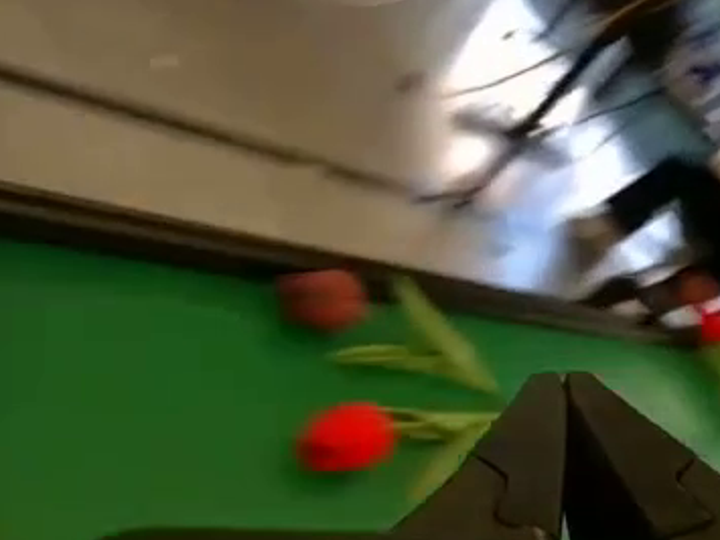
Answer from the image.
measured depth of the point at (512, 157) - 9.4 feet
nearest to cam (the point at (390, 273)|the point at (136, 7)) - the point at (390, 273)
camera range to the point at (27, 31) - 5.7 feet
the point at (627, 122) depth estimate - 11.0 feet
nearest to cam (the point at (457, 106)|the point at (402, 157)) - the point at (402, 157)
